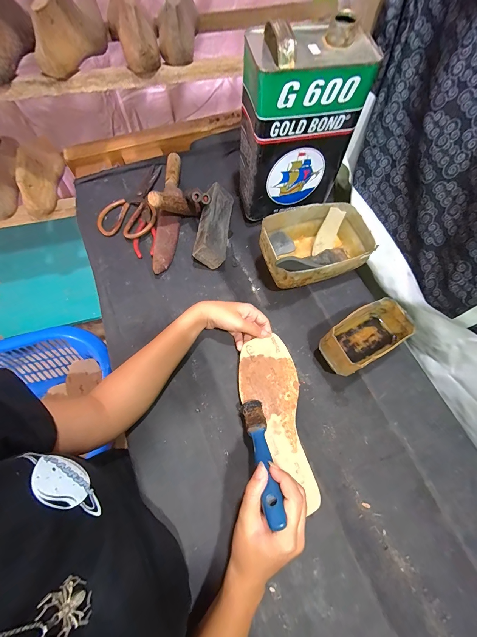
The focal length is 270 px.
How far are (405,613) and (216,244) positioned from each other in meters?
0.581

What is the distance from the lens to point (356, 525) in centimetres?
35.0

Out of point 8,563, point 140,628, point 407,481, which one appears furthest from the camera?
point 407,481

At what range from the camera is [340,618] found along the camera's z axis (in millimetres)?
286

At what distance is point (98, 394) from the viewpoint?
33.7 centimetres

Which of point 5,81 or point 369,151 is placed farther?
point 369,151

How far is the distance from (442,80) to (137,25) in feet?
1.566

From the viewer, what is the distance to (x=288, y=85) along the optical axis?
1.180 feet

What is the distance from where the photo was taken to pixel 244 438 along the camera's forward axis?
37.4cm

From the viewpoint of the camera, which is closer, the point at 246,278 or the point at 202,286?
the point at 202,286

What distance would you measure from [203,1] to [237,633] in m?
1.240

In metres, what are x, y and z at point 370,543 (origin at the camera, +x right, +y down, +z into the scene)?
(0.182, 0.310, 0.343)

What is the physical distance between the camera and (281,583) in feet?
0.999

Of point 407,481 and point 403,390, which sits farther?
point 403,390

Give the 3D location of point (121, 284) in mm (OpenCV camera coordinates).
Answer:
(-209, -57, 483)

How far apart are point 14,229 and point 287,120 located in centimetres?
86.6

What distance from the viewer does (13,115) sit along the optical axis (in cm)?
76.4

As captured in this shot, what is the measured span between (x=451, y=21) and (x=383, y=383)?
0.580 metres

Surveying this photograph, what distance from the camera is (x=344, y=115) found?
0.408 m

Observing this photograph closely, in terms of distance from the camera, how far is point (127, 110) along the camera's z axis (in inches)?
34.63

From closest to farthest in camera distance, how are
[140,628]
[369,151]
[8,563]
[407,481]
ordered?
[8,563]
[140,628]
[407,481]
[369,151]

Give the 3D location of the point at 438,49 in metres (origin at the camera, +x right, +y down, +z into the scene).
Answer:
(0.336, -0.449, 0.483)

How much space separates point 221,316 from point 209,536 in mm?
288
